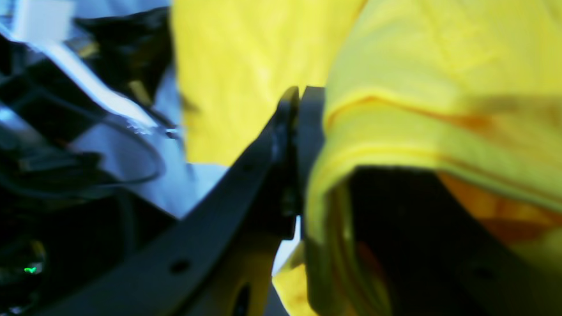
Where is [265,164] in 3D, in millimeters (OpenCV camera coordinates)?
(-3, 1, 86)

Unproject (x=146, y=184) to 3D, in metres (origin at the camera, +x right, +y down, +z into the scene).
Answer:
(-0.160, 0.031, 0.453)

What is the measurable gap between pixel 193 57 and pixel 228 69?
0.05m

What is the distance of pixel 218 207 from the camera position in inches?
2.94

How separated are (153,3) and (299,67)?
20.9cm

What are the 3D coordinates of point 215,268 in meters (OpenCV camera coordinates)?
(-0.010, 0.018, 0.061)

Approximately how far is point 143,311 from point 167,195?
401mm

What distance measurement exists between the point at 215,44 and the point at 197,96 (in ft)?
0.18

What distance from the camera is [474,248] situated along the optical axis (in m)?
0.06

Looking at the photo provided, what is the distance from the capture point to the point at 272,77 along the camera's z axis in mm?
260

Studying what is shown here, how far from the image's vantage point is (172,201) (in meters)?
0.43

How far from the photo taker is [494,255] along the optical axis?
5.7cm

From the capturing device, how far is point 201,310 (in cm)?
5.6

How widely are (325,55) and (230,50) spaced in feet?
0.28

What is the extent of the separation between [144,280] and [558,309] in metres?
0.06

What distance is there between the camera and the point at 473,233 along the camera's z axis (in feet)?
0.20

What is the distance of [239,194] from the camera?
78 mm

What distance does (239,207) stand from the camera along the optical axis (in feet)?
0.24
